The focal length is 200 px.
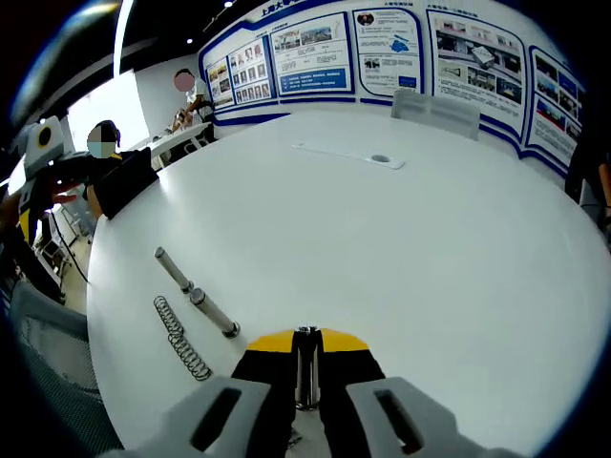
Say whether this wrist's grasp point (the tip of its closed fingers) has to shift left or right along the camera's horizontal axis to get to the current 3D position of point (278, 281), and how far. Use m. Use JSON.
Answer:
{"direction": "left", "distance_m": 0.033}

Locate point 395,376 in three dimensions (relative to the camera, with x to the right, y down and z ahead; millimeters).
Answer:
(61, 99, 107)

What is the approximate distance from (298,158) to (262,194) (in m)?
0.147

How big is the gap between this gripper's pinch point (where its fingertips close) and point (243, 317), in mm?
69

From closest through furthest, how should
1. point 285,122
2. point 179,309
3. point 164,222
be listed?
point 179,309 < point 164,222 < point 285,122

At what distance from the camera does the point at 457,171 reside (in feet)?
1.075

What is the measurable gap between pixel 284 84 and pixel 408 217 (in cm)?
284.2

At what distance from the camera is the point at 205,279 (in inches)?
7.57

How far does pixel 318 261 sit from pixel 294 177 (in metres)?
0.192

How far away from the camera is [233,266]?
20.2cm

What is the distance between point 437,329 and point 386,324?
0.151 ft

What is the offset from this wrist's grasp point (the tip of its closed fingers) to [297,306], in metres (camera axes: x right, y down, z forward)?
(-0.014, -0.002, 0.036)

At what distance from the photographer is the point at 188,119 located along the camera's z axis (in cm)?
196.4

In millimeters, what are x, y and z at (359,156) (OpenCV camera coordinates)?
(105, -168, 390)

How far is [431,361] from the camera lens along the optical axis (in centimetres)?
10.8

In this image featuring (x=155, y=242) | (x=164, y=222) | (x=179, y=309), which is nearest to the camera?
(x=179, y=309)

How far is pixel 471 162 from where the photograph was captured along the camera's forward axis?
370 millimetres

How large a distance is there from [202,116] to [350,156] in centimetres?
252.0

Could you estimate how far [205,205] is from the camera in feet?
1.016

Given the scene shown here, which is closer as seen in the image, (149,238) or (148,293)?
(148,293)

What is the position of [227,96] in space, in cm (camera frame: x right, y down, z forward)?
(-157.6, -269.0, 297.9)

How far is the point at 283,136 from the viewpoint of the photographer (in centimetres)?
57.2

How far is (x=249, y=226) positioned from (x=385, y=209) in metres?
0.176

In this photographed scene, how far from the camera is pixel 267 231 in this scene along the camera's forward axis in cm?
23.9

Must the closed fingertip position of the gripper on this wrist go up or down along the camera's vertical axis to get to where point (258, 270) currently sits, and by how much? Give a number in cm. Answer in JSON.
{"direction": "up", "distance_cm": 2.7}

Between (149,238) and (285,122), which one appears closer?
(149,238)
